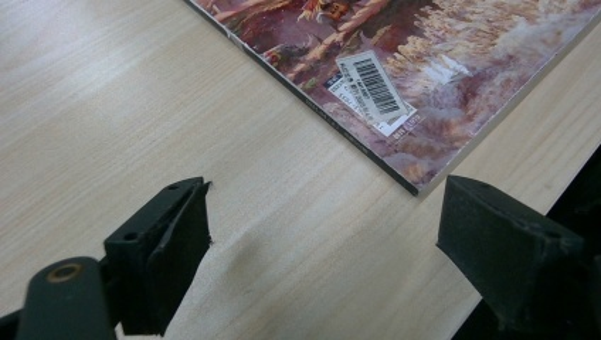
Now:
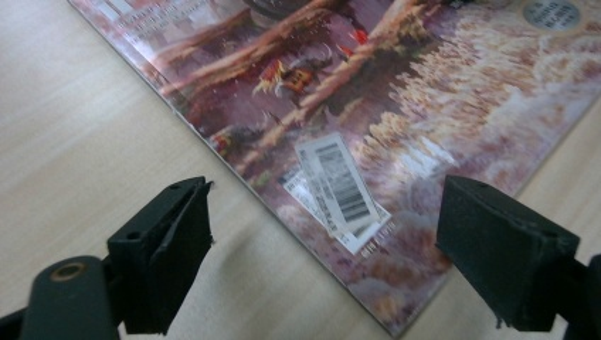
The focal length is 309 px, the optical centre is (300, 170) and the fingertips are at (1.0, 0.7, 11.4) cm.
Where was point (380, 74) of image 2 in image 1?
[406, 7]
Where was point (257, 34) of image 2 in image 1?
out of view
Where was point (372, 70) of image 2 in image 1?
[399, 3]
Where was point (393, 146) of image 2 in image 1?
[417, 61]
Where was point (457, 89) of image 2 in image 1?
[472, 19]
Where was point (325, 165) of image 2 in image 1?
[361, 74]
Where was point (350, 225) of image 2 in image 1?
[384, 117]
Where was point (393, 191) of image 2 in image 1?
[418, 93]
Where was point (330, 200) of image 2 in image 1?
[367, 99]
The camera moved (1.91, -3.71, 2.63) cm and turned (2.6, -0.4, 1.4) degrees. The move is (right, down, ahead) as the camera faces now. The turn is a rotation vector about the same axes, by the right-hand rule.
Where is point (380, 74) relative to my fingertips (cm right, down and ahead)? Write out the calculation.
Match in image 1: (406, 7)
Lens distortion: small
With the camera's turn undone = (406, 7) rotated by (-2.6, 0.4, -1.4) degrees = (402, 22)
Parallax in y = 22 - 74 = -52 px
Pixels from centre = 22 - 170 = -148 px
Depth = (focal length * move down - pixels from centre * move ahead) / parallax = (309 * (-3.71) - (-148) * 2.63) / (-52) = (-1146.39 - (-389.24)) / (-52) = -757.15 / (-52) = 14.6 cm
Right of the camera = (x - centre x) * depth / focal length = (380 - 300) * 14.6 / 309 = 3.8 cm
Down from the camera = (y - centre y) * depth / focal length = (74 - 170) * 14.6 / 309 = -4.5 cm
Offset = (right, down, depth) - fingertips = (3.8, -4.5, 14.6) - (1.0, 0.7, 11.4) = (2.8, -5.2, 3.2) cm
Would the fingertips close on that exact spot? no
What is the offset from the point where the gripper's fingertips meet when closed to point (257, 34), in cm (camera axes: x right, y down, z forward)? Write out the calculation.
Match in image 1: out of view, so can't triangulate
Estimated depth ≈ 15.9 cm
Right of the camera = (x - centre x) * depth / focal length = (257 - 300) * 15.9 / 309 = -2.2 cm
Down from the camera = (y - centre y) * depth / focal length = (34 - 170) * 15.9 / 309 = -7.0 cm
Offset = (right, down, depth) - fingertips = (-2.2, -7.0, 15.9) - (1.0, 0.7, 11.4) = (-3.2, -7.7, 4.5) cm
Would the fingertips close on that exact spot? no
